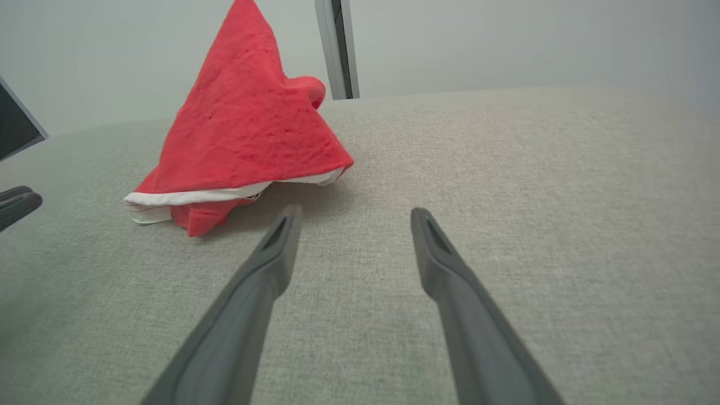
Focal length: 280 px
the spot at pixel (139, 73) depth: 69 centimeters.
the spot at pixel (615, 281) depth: 14 centimeters.
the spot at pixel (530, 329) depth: 13 centimeters.
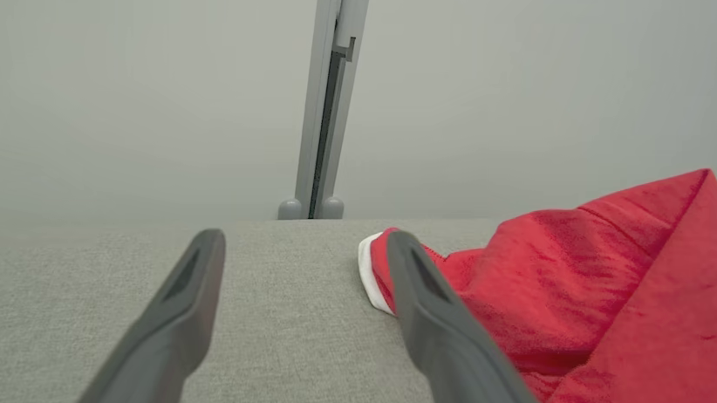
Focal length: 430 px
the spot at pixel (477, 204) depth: 84 centimeters.
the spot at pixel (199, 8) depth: 52 centimeters.
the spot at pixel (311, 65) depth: 61 centimeters.
